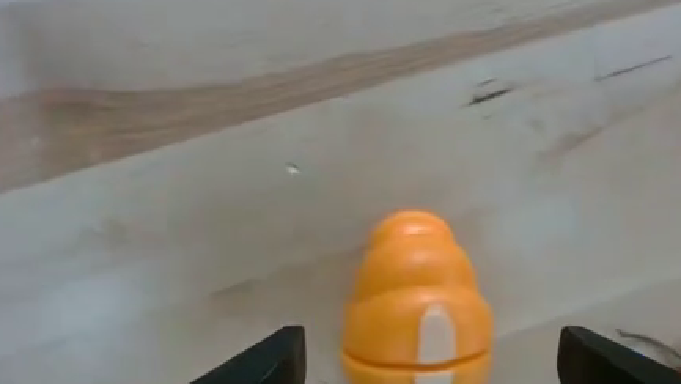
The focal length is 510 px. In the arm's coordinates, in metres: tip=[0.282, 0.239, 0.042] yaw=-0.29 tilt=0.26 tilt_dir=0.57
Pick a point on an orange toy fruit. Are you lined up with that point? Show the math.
Orange toy fruit: pixel (415, 356)
Where the gripper would land: (421, 325)
Error right in the picture ≈ -0.002 m
Error up in the picture ≈ -0.008 m
Picture right, in the arm's axes = (cos(yaw), sin(yaw)) = (cos(-0.29), sin(-0.29)) = (0.958, -0.286)
Picture up, in the arm's axes = (-sin(yaw), cos(yaw)) = (0.286, 0.958)
Move = error right × picture right + error up × picture up = -0.002 × (0.958, -0.286) + (-0.008) × (0.286, 0.958) = (-0.004, -0.007) m
New position = tip + move = (0.282, 0.239) + (-0.004, -0.007) = (0.278, 0.232) m
Distance to move = √((-0.004)² + (-0.007)²) = 0.008 m
Lined up (within 0.02 m)? 0.008 < 0.02, so yes
